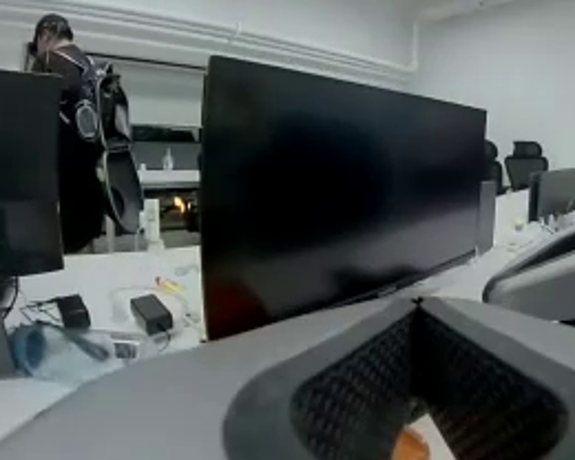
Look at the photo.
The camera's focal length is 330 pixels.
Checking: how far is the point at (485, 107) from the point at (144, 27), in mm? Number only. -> 3598
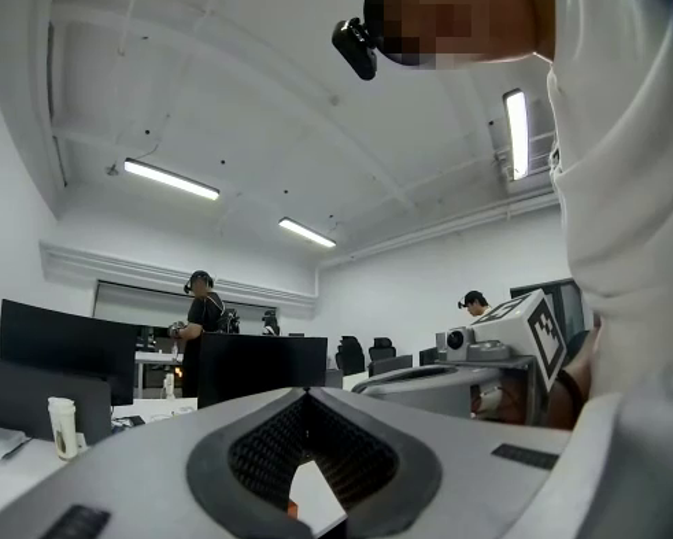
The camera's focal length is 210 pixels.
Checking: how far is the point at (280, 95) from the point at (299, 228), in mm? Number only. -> 1909
